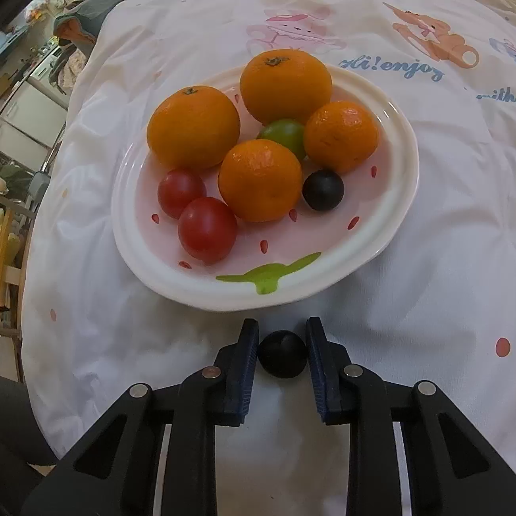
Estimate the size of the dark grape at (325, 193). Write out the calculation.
Real span ≈ 2.2 cm
Endpoints: (308, 175), (337, 205)
Span in the image = sqrt((337 - 308)^2 + (205 - 175)^2) = 42 px
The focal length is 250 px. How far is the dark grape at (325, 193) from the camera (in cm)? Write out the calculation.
Depth = focal length * real span / span in the image = 250 * 2.2 / 42 = 13.1 cm
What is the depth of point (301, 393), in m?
0.110
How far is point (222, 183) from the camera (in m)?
0.112
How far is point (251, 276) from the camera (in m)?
0.115
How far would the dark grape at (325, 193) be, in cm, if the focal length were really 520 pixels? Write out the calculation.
Depth = focal length * real span / span in the image = 520 * 2.2 / 42 = 27.2 cm
